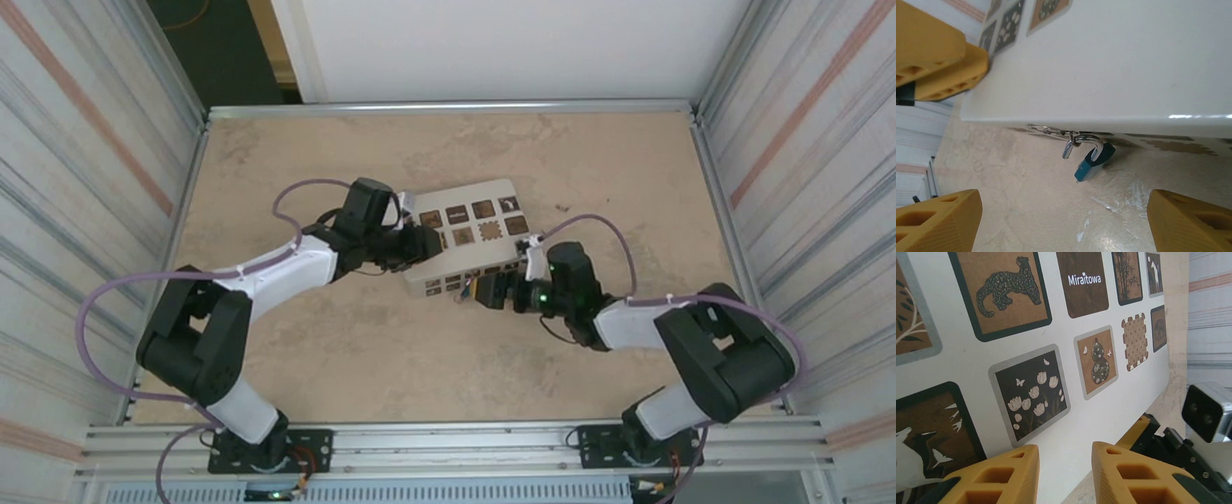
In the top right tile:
distance from camera to the white box at pixel (x=1106, y=63): 6.2cm
sensor-to-spot at (x=1081, y=51) distance: 7.3cm
range the spot at (x=1163, y=198) to the tiny teal padlock at pixel (x=1095, y=162): 5.5cm
more remote of the tiny teal padlock at pixel (x=1095, y=162) and the spot at (x=1163, y=198): the tiny teal padlock at pixel (x=1095, y=162)
